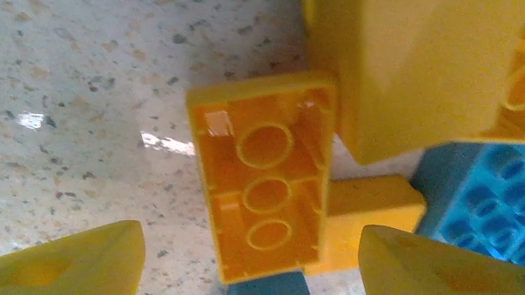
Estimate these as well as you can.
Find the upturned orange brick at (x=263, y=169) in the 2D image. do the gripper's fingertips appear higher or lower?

lower

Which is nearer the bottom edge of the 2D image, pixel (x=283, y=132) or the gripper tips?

the gripper tips

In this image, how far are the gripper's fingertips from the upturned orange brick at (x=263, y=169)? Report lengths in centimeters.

2.5 cm

